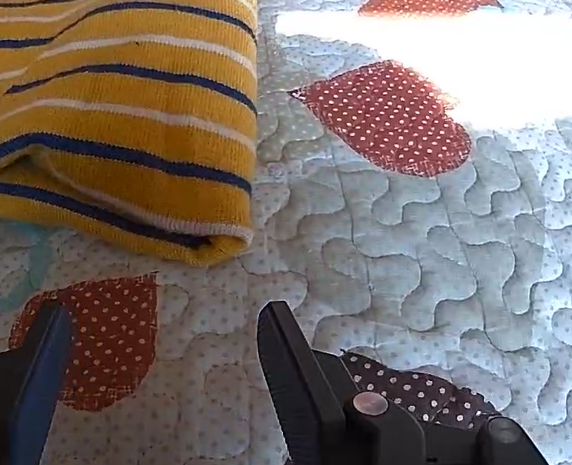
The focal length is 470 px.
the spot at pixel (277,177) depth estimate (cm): 21
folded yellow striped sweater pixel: (94,88)
